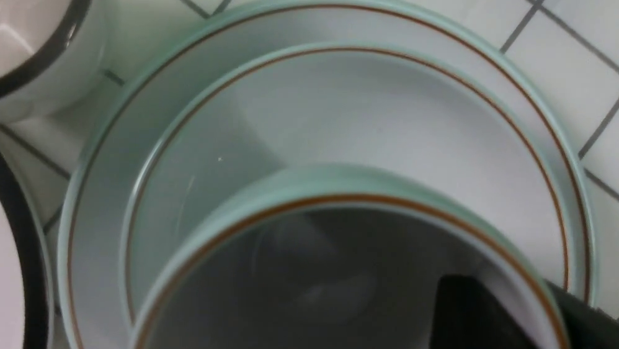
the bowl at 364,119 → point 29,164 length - 12.1cm.
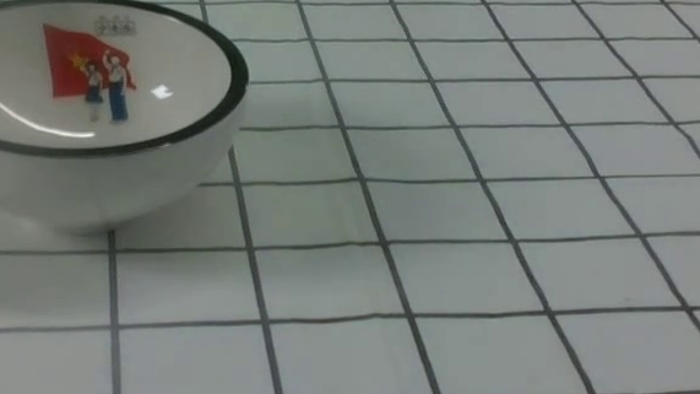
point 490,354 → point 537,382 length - 1.7cm.
